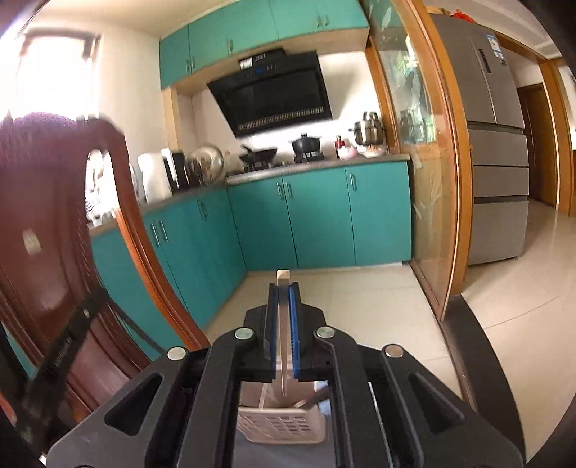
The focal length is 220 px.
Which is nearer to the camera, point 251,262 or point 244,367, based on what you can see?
point 244,367

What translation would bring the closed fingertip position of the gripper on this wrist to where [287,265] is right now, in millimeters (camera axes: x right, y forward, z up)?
(12, 1516, -196)

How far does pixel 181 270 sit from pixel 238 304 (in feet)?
1.613

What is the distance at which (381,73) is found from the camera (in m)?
1.269

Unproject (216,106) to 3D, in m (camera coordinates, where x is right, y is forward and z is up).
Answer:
(-0.660, 1.796, 1.221)

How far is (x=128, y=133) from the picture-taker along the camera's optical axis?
1161 millimetres

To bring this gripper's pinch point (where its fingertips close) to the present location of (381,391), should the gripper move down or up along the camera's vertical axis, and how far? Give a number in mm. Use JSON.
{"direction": "down", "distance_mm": 20}

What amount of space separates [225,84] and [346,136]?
1066mm

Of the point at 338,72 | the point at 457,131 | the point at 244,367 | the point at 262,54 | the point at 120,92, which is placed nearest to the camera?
the point at 244,367

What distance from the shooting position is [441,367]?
623 millimetres

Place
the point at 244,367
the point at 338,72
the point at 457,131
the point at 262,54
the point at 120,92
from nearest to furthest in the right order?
the point at 244,367, the point at 457,131, the point at 120,92, the point at 262,54, the point at 338,72

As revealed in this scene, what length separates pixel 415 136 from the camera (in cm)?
103.0

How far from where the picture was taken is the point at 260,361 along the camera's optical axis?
71 millimetres

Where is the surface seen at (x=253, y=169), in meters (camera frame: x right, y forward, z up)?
(-0.238, 1.594, 0.479)

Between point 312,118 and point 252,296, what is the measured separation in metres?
1.437

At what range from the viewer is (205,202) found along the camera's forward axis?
1.275 metres

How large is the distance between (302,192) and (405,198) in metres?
0.680

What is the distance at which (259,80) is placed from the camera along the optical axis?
1.393 meters

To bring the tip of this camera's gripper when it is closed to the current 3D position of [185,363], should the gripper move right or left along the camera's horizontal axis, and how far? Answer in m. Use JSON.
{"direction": "left", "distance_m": 0.037}

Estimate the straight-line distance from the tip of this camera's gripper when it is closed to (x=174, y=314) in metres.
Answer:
0.296

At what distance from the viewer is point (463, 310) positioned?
0.844 m

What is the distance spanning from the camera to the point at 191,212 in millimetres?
1152

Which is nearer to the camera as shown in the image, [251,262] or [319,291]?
[319,291]

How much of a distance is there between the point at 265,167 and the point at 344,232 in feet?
2.434

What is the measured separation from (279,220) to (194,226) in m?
0.589

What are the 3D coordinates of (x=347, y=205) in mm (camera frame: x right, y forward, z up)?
(399, 1381, 188)

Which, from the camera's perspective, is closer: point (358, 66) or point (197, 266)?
point (197, 266)
